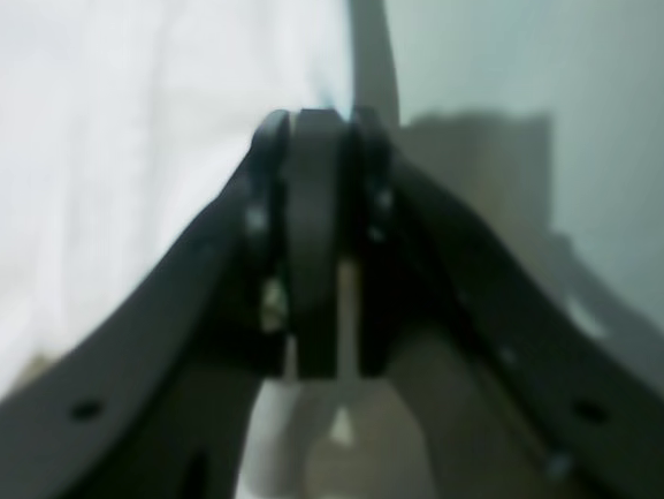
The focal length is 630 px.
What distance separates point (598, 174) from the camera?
0.19 meters

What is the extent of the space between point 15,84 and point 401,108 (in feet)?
0.37

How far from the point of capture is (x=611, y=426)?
58mm

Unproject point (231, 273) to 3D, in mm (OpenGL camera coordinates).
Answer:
(-13, -3, -85)

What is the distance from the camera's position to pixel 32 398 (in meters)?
0.07

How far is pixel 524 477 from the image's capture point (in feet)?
0.20

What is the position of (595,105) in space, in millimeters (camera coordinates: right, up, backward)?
(81, 44, -185)

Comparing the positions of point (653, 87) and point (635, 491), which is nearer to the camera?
point (635, 491)

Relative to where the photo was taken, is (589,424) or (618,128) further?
(618,128)

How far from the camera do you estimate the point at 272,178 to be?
0.321 feet

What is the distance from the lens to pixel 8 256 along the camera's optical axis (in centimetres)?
19.3

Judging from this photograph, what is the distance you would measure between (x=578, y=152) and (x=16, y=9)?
17.2 centimetres

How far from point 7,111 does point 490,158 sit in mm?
144

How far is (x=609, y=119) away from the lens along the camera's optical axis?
0.18m

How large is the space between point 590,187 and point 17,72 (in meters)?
0.17

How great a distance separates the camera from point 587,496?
0.05m

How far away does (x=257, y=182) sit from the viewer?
9.6 centimetres

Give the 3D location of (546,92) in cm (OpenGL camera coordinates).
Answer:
(6.5, 4.8, -18.5)

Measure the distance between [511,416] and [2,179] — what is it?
0.18 metres

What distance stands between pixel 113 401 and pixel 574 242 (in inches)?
6.30
